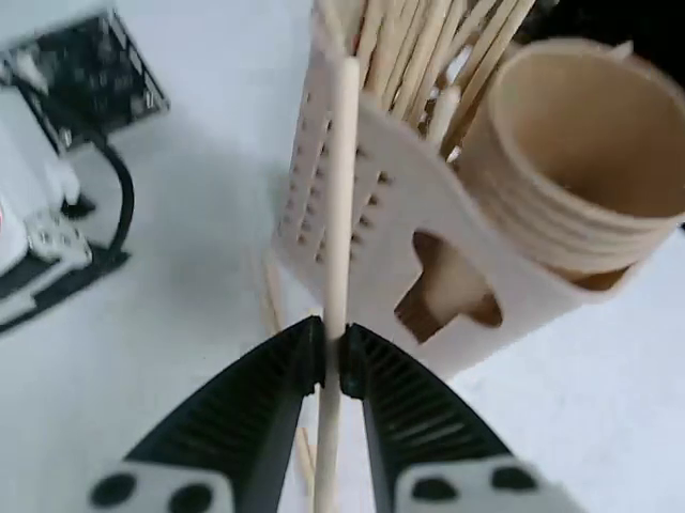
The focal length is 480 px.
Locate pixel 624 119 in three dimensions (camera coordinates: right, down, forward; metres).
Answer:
(0.105, -0.053, 0.186)

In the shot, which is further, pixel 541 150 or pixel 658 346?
pixel 658 346

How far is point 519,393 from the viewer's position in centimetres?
32.9

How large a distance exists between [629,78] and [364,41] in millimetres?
101

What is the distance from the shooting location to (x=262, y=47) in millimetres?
408

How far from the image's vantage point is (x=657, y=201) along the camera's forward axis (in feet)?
0.582

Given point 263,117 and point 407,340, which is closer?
point 407,340

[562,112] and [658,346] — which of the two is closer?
[562,112]

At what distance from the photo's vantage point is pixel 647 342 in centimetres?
37.4

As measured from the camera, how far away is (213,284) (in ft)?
1.042

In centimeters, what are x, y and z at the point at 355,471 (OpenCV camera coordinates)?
(0.2, 12.5, 28.2)

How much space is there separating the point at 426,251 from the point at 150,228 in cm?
20.3

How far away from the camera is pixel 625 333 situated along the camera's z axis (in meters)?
0.372

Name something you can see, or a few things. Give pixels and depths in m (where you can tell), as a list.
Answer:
- paper cups [578,160]: 0.204 m
- held chopstick [340,192]
- bundled chopsticks [428,44]: 0.196 m

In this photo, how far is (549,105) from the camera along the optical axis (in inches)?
7.52

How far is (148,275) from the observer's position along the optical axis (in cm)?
30.9

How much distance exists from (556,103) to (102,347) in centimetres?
27.0

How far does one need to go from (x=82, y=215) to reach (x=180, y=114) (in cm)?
10.7
